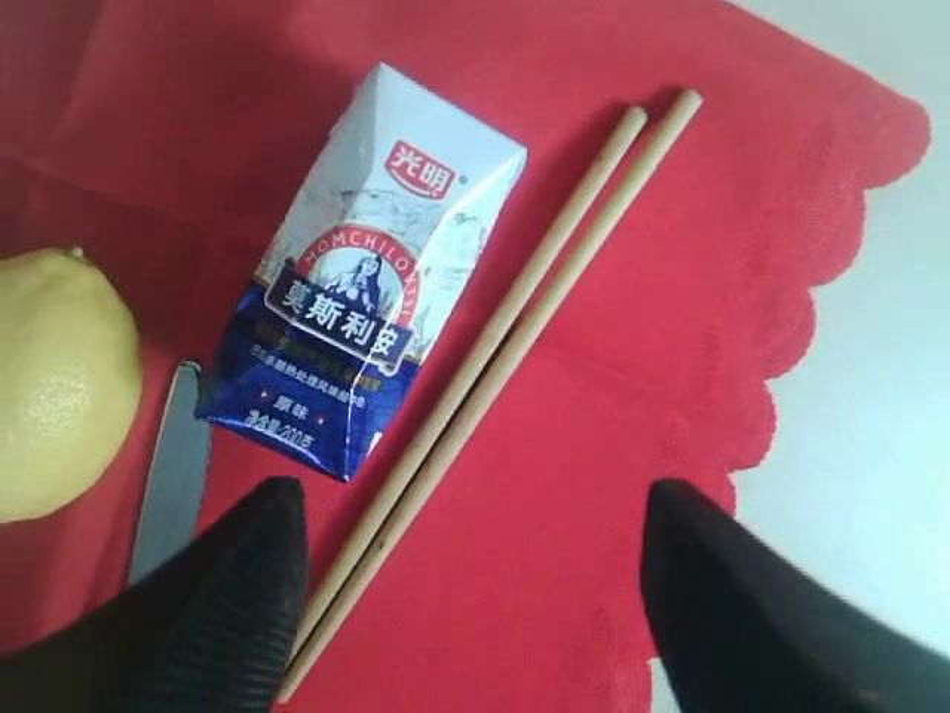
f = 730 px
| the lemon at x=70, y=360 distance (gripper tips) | 12 centimeters. |
